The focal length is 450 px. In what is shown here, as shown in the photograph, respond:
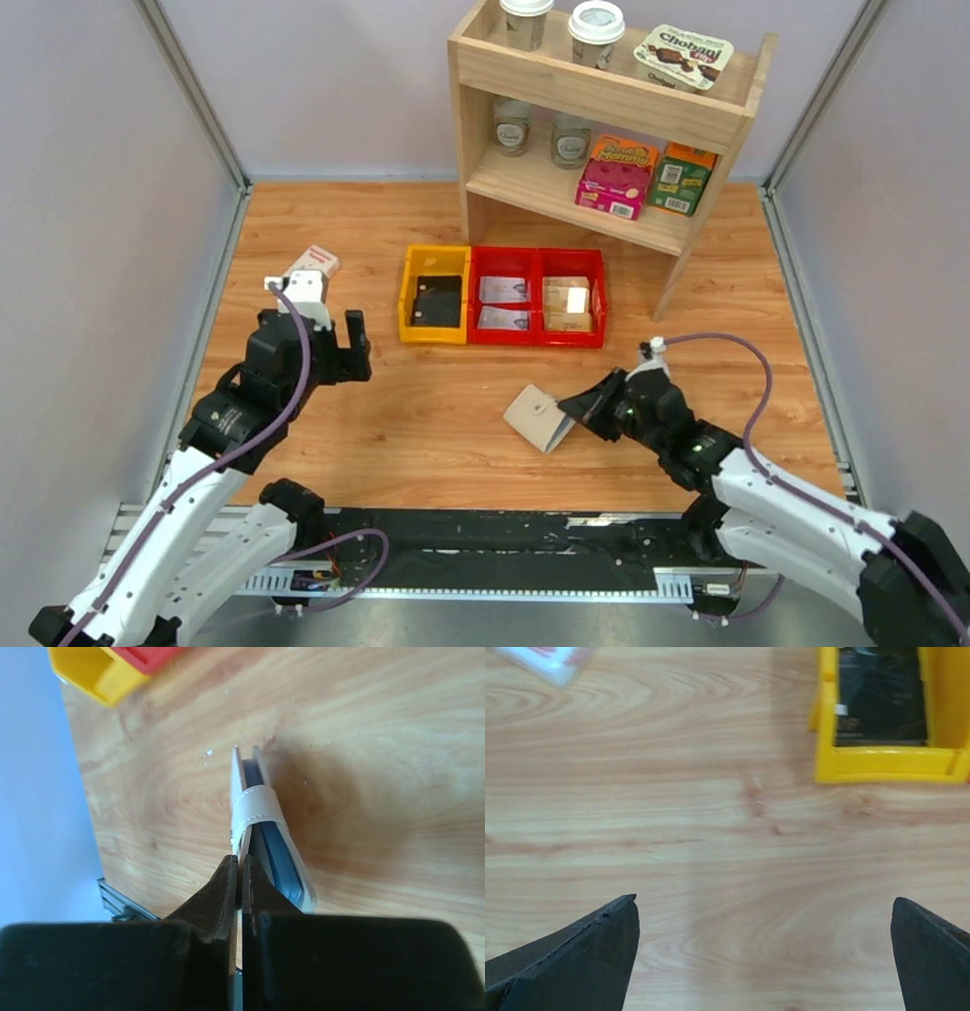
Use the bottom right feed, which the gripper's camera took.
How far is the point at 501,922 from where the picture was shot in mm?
347

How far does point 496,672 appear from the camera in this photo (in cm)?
39.1

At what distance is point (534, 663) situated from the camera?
0.363 metres

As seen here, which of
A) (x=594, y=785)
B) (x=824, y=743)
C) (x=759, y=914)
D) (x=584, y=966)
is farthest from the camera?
(x=594, y=785)

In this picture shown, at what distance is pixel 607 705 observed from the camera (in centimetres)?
38.4

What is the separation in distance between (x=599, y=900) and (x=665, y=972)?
0.074 m

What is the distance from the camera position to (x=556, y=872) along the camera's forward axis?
354 mm

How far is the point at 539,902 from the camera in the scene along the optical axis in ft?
1.146

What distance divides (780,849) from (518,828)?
7.99 inches

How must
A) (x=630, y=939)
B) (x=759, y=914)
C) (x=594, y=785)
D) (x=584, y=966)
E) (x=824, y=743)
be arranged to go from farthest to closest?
(x=594, y=785) → (x=759, y=914) → (x=824, y=743) → (x=630, y=939) → (x=584, y=966)

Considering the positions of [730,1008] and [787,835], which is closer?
[730,1008]

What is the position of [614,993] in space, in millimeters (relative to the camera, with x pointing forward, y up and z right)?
(126, -46, -31)

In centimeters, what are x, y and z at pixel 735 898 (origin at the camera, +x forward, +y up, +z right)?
(34.7, -5.4, 0.7)

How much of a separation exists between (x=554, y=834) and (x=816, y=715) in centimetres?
22.4

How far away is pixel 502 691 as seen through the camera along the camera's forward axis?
0.387 metres

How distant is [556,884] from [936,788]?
0.312 metres

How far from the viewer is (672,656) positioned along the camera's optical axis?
0.393 meters

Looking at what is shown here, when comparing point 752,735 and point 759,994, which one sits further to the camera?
point 752,735

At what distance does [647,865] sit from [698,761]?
0.093 m

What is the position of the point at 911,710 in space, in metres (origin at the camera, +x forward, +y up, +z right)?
(0.370, 0.099, 0.154)

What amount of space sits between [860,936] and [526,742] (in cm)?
30.5

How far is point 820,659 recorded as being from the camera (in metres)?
0.307

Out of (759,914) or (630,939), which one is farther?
(759,914)
